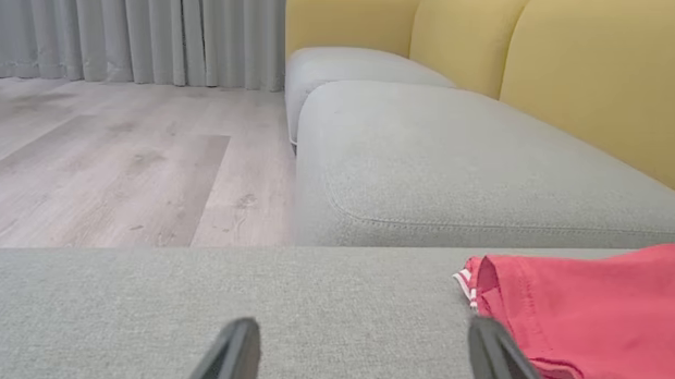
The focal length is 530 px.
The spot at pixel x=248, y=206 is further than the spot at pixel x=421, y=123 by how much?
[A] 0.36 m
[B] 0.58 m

[B] 0.58 m

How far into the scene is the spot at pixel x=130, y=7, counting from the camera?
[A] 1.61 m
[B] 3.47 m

[B] 3.47 m

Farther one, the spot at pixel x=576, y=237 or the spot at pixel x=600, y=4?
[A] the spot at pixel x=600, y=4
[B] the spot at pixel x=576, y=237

[A] the spot at pixel x=600, y=4

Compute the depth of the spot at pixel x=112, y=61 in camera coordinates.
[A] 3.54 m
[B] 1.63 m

[A] 3.54 m

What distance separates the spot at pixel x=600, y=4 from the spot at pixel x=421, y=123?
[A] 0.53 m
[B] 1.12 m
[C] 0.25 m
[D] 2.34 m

[A] 0.53 m

